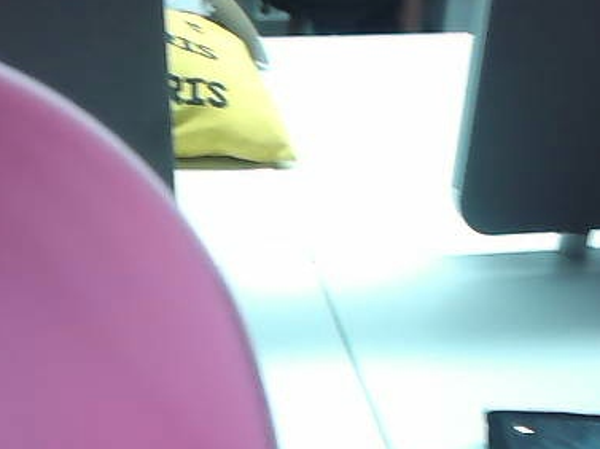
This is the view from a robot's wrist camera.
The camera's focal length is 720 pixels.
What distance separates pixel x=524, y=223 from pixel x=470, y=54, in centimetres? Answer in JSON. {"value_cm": 13.0}
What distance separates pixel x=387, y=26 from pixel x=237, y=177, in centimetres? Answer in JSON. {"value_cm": 283.9}
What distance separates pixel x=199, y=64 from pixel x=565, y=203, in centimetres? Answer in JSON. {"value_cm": 37.5}
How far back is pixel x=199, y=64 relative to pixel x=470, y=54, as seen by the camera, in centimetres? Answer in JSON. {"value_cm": 23.0}
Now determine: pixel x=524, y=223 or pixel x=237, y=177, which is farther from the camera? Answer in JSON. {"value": "pixel x=237, y=177"}
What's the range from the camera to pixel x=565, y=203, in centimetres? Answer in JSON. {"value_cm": 54.1}
